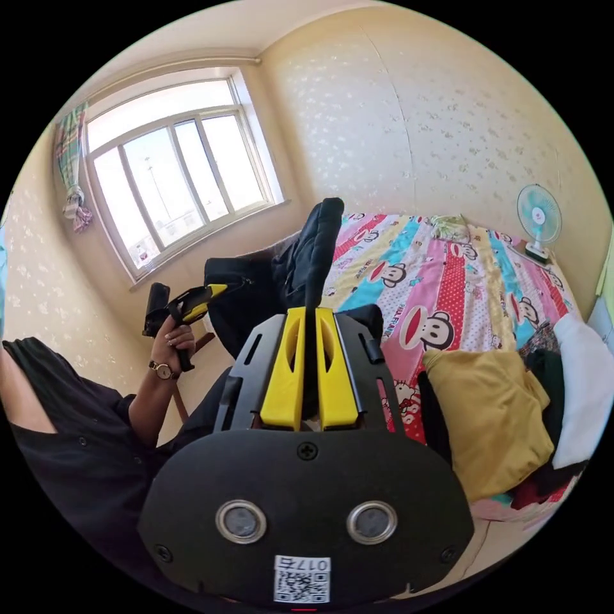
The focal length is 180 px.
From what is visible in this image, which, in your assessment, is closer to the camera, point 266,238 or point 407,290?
point 407,290

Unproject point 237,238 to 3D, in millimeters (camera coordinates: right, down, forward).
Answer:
(-678, -728, 1550)

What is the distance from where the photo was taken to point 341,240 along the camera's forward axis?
1.151 meters

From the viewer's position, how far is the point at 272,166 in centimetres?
150.4

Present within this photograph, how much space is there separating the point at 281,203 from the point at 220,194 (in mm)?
654

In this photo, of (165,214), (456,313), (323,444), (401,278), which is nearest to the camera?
(323,444)

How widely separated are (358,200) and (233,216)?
1252mm

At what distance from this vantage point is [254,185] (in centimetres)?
167.4

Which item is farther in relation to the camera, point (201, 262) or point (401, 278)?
point (201, 262)

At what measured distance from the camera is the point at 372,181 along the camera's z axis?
1.250 metres

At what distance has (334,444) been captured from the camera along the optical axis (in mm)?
46

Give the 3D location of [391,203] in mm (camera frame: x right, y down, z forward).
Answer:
(722, -956, 1267)

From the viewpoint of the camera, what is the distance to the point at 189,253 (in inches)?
51.36

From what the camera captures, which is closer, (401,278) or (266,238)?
(401,278)

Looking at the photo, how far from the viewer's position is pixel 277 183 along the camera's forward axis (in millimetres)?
1623

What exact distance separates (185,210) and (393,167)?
6.078ft

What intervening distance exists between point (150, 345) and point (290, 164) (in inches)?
93.25

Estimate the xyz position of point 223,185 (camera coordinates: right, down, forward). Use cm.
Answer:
(-86.0, -130.3, 142.1)

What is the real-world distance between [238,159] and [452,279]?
7.229 feet

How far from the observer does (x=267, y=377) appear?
72 mm

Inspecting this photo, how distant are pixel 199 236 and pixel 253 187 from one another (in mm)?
861

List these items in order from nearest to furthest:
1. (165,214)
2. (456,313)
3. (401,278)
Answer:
(456,313)
(401,278)
(165,214)

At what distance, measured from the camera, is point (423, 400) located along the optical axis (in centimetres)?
33.4
